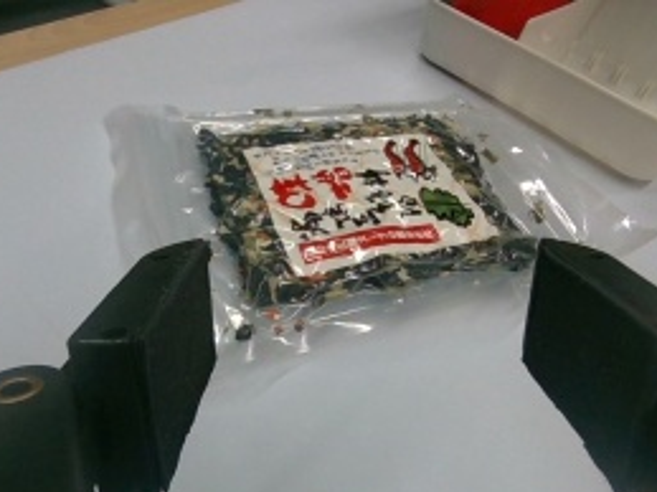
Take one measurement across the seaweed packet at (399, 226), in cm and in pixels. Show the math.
Physical size ≈ 30.4 cm
Endpoints: (120, 233), (630, 221)
Apparent size = sqrt((630 - 120)^2 + (233 - 221)^2) = 510 px
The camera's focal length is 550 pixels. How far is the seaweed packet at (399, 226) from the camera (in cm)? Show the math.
Distance = focal length * physical size / apparent size = 550 * 30.4 / 510 = 32.8 cm
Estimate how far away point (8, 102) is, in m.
0.331
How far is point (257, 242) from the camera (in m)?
0.277
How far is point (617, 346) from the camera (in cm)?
8.2
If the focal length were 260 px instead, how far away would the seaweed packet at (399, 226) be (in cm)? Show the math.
Distance = focal length * physical size / apparent size = 260 * 30.4 / 510 = 15.5 cm
